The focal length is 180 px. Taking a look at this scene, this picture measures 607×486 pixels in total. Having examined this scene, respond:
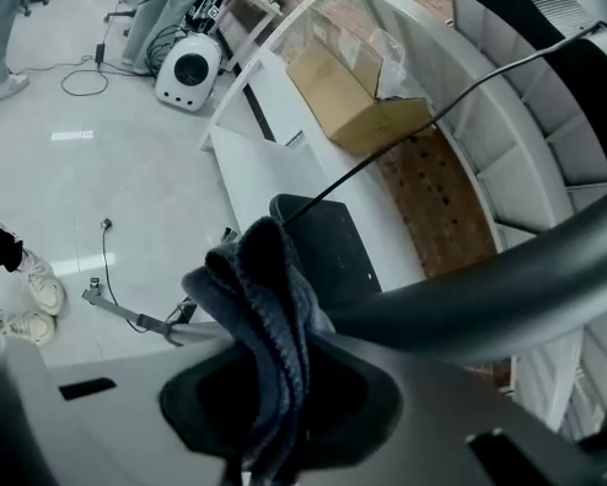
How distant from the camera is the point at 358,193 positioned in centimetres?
48.0

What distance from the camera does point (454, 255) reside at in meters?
0.834

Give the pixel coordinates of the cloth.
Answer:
(262, 311)

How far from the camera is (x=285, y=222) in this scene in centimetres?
19.7

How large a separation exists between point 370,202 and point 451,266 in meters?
0.683

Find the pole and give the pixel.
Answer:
(489,286)

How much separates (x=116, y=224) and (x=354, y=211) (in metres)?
0.816

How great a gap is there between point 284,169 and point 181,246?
2.340 ft

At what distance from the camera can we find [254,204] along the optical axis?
80.6 centimetres

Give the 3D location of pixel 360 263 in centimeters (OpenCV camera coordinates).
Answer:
(9.4, 3.4, 30.3)

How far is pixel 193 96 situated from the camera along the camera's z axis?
821 millimetres

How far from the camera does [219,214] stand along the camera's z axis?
0.841 m

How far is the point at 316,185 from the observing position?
1170 mm

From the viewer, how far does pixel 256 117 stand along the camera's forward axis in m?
1.415

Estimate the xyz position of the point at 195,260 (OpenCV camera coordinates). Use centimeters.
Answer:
(-43.4, 7.1, 67.8)

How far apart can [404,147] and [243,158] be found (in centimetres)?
85.1

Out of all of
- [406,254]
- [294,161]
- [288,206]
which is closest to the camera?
[288,206]

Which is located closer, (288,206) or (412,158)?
(288,206)

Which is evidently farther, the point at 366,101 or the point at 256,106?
the point at 256,106
